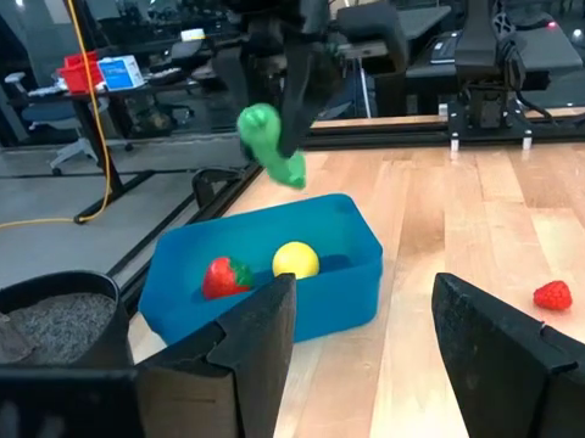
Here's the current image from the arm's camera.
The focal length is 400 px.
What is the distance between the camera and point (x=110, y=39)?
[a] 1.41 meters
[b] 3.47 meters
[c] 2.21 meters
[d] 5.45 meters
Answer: [b]
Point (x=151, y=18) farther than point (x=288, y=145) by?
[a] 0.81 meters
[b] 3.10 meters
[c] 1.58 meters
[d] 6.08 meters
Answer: [b]
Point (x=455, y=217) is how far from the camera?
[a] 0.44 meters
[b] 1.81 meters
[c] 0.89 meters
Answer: [a]
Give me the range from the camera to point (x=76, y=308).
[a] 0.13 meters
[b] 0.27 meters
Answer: [b]
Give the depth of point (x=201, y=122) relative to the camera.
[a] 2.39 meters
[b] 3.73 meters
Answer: [b]
